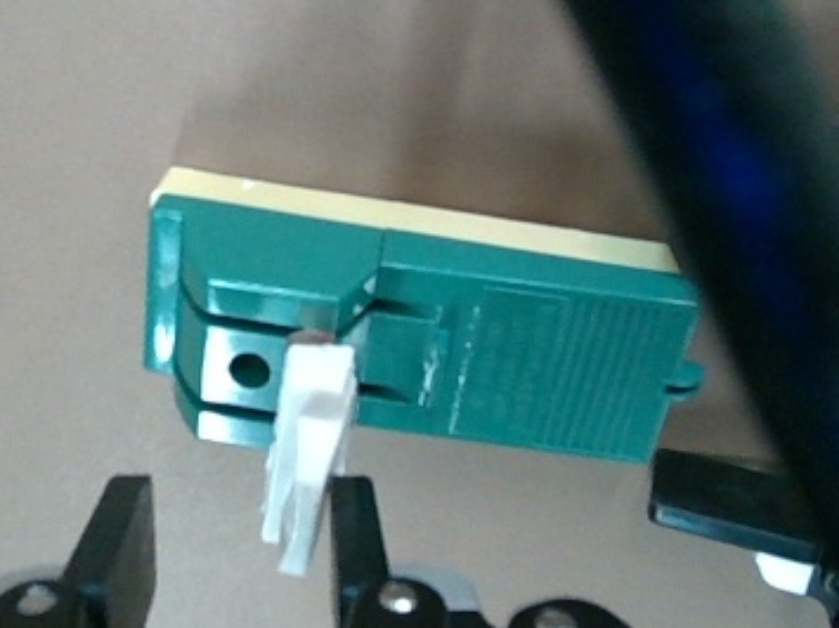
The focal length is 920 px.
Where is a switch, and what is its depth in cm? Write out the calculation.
Pixel: (421, 345)
Endpoints: (148, 296), (699, 385)
Size in pixels = √((699 − 148)² + (385 − 296)²) = 558 px
Physical size ≈ 12.0 cm
Depth = focal length × physical size ÷ size in pixels = 920 × 12.0 ÷ 558 = 19.8 cm
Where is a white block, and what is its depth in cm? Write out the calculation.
Pixel: (310, 452)
Endpoints: (268, 450), (337, 463)
Size in pixels = √((337 − 268)² + (463 − 450)²) = 70 px
Physical size ≈ 1.3 cm
Depth = focal length × physical size ÷ size in pixels = 920 × 1.3 ÷ 70 = 17.1 cm
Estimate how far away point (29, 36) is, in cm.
21.3
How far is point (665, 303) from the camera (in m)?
0.186
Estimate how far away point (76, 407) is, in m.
0.254
